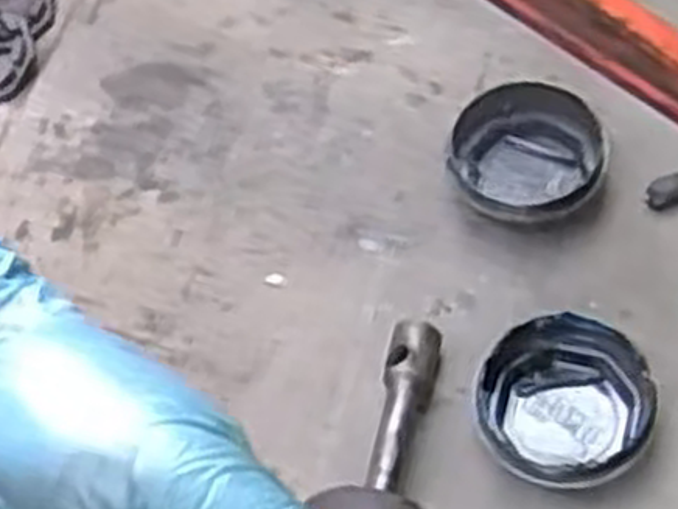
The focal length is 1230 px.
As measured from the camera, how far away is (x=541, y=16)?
815 millimetres

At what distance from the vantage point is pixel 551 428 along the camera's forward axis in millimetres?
1148

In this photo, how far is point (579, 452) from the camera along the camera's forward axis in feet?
3.734

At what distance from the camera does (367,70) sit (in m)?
1.408

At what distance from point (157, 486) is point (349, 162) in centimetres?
109.7

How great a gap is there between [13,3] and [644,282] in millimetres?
798

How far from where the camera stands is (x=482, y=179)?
50.83 inches

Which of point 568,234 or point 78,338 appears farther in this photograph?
point 568,234

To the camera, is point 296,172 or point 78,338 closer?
point 78,338

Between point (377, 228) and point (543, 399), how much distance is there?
0.858ft

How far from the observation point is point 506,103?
1.279 metres

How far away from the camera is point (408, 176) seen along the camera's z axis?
51.62 inches

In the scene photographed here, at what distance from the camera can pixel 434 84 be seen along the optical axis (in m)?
1.369

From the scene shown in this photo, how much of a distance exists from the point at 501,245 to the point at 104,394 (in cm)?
100.1

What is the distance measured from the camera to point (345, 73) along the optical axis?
4.640ft

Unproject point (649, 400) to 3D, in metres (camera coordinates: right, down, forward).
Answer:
(0.282, 0.133, 1.103)

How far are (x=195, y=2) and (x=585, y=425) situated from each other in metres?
0.712

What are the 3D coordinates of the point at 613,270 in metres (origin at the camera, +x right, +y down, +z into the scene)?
(0.273, 0.016, 1.208)

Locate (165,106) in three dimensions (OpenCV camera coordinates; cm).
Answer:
(-19.5, -16.7, 140.6)

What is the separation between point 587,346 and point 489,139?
265mm
